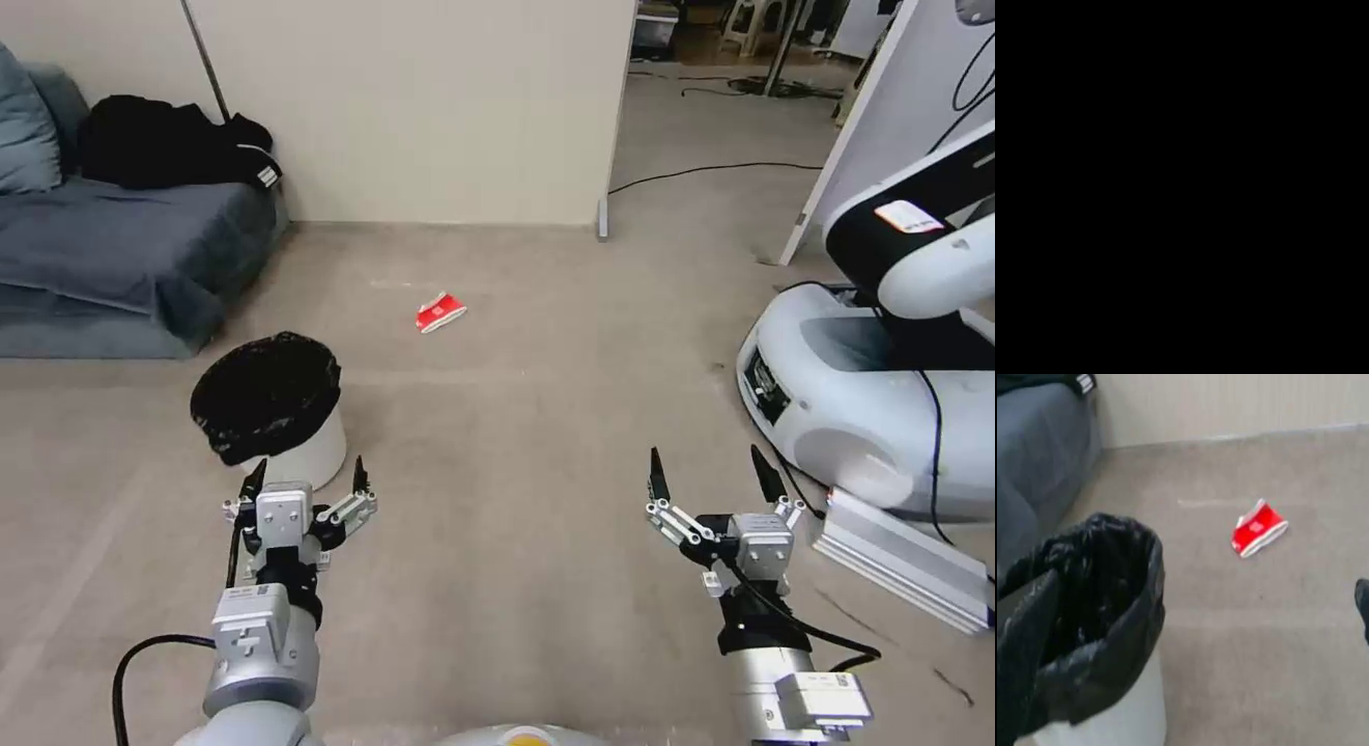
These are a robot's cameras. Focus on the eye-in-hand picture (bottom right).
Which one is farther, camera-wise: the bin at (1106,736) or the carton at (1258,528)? the carton
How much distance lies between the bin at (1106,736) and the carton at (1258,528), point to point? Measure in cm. about 61 centimeters
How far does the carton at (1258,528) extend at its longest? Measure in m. about 0.15 meters
